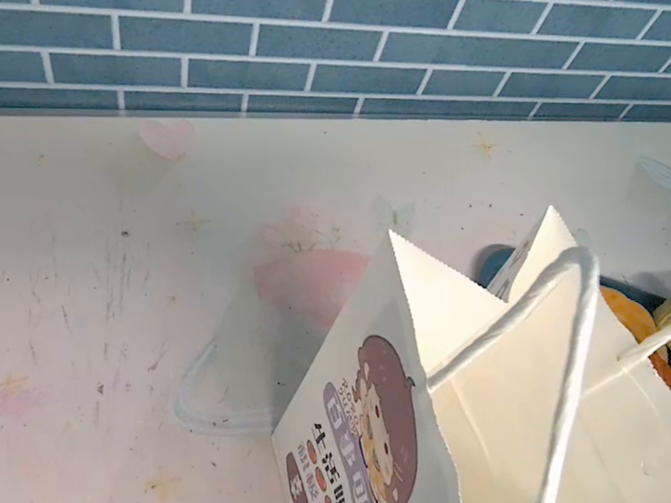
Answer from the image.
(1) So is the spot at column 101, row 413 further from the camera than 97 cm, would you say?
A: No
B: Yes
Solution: A: No
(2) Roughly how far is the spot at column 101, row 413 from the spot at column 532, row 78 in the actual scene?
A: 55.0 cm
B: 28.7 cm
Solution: A: 55.0 cm
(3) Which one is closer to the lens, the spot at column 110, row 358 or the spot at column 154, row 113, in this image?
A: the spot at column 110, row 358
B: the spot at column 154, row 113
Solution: A: the spot at column 110, row 358
